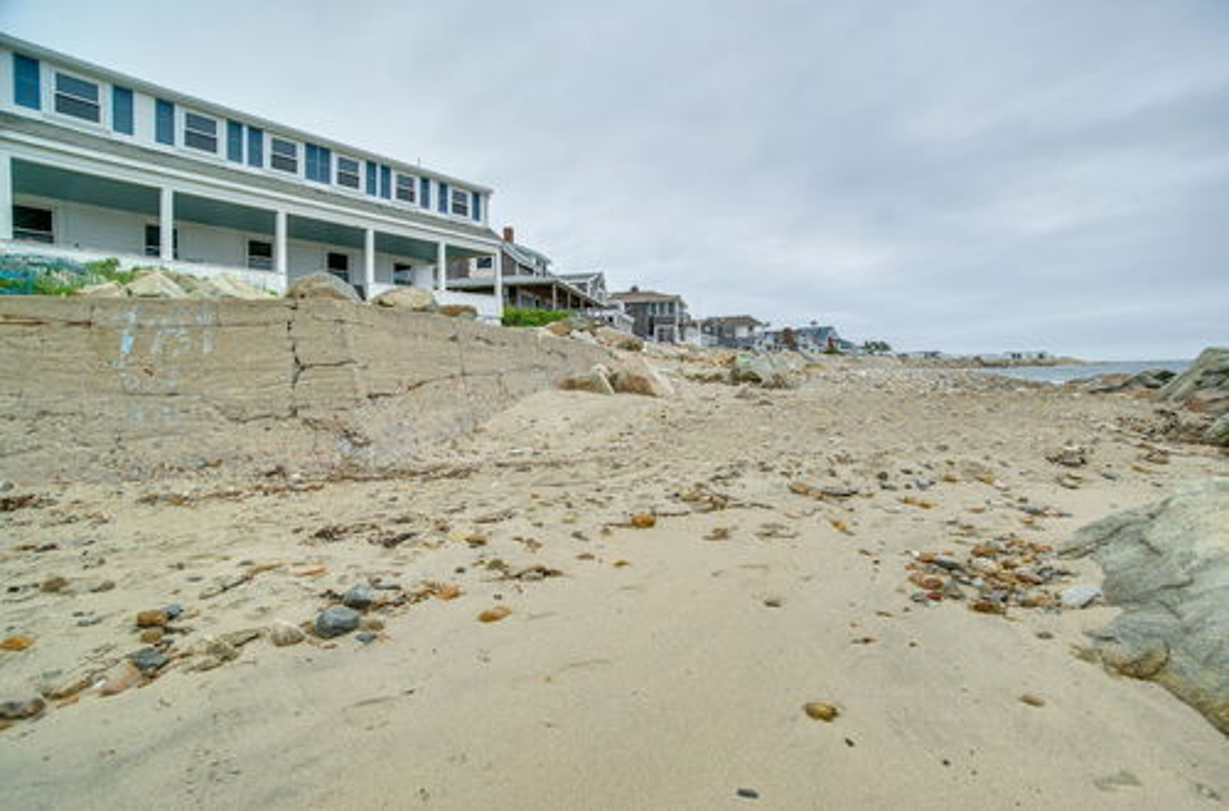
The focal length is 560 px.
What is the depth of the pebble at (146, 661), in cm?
200.0
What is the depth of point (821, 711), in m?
1.717
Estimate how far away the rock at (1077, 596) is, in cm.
240.8
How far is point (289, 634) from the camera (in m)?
2.139
